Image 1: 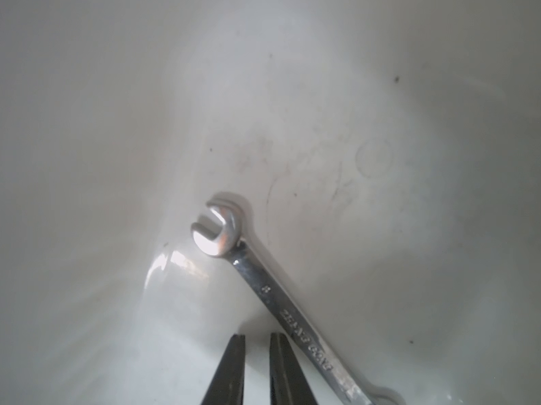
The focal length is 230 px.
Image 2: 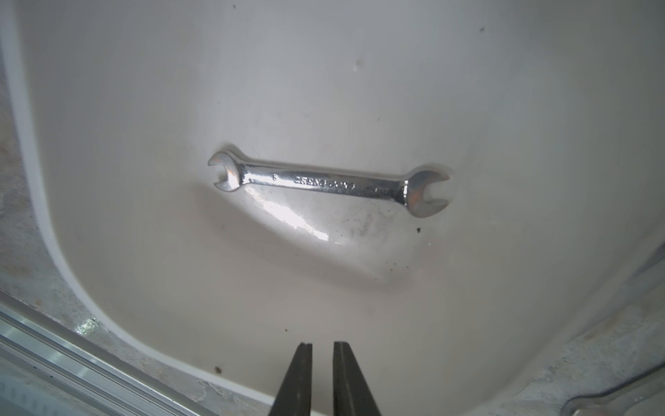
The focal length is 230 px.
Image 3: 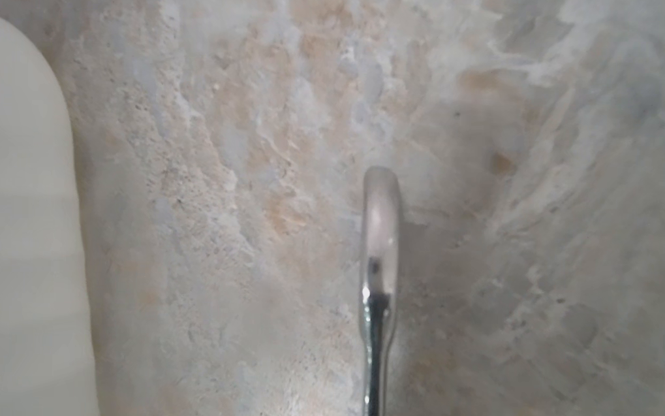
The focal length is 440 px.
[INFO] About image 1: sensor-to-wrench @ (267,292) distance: 4 inches.
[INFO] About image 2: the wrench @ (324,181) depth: 5 inches.
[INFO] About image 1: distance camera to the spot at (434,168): 3 inches.
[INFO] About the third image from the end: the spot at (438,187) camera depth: 3 inches.
